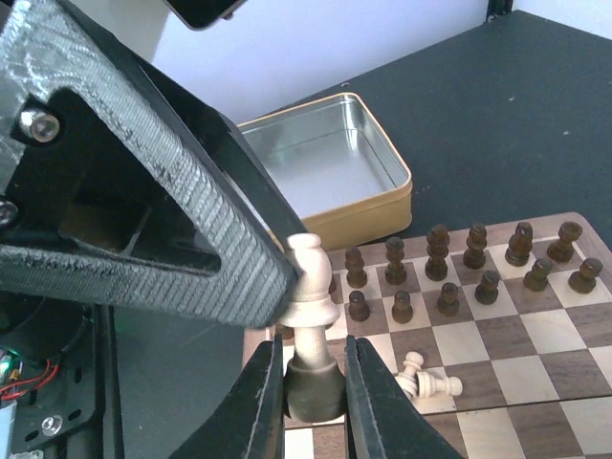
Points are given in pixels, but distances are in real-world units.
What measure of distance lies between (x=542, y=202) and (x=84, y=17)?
387mm

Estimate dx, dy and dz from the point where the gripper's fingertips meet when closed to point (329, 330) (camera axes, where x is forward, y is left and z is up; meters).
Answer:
(0.191, -0.018, -0.043)

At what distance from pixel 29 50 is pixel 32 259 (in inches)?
1.70

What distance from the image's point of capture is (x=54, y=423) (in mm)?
293

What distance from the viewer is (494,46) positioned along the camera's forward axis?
56.1 centimetres

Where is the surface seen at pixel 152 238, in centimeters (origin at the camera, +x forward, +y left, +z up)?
(13.6, 5.4, -0.3)

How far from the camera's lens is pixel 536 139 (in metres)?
0.41

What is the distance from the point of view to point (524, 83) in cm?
48.2

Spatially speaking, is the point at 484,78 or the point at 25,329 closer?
the point at 25,329

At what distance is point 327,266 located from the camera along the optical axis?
86mm

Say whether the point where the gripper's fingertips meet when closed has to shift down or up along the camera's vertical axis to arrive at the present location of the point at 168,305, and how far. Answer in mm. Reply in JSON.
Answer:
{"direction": "up", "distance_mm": 17}

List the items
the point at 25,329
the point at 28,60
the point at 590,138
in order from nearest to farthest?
1. the point at 28,60
2. the point at 25,329
3. the point at 590,138

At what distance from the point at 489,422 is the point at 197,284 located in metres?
0.22

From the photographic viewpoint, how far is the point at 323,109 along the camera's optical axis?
0.45 m

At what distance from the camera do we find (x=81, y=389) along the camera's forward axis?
308mm

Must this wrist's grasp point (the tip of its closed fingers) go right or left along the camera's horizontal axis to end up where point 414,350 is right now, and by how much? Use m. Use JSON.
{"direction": "right", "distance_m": 0.076}

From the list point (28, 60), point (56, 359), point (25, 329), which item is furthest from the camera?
point (56, 359)

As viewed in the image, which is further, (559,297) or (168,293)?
(559,297)

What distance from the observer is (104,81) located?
76mm

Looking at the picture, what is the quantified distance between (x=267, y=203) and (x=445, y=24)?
0.70 m

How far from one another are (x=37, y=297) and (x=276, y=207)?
0.905ft

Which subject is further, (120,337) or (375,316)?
(120,337)

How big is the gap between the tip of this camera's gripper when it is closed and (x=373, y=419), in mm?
40

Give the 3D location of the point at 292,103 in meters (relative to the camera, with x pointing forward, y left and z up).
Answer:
(0.586, 0.016, 0.199)

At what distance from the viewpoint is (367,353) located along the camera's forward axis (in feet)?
0.27

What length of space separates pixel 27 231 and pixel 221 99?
549mm

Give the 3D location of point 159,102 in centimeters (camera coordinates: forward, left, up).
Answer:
(8.3, 3.2, 2.8)
